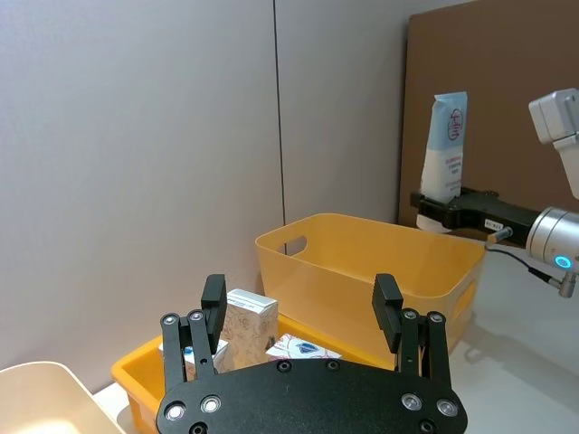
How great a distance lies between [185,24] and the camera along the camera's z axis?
0.426 m

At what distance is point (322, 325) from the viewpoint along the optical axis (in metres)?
0.495

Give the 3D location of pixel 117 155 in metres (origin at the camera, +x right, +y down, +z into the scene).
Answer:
(-0.190, -0.070, 0.393)

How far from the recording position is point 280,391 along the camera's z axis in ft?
0.408

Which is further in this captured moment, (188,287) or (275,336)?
(188,287)

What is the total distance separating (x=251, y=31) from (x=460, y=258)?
451mm

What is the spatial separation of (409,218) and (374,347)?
0.578m

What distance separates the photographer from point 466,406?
0.384 meters

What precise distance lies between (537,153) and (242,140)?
60.5cm

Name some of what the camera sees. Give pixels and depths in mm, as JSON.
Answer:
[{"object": "brown panel", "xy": [507, 81], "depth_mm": 716}]

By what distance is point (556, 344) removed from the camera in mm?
479

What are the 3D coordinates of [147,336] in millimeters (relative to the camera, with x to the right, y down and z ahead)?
(-184, 155, 463)

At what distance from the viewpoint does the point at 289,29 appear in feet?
1.836

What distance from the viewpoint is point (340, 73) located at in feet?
2.227

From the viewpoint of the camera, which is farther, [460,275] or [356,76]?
[356,76]

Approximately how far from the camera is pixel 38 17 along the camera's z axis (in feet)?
1.047

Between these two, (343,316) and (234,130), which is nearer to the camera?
(343,316)

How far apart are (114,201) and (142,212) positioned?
0.037 metres
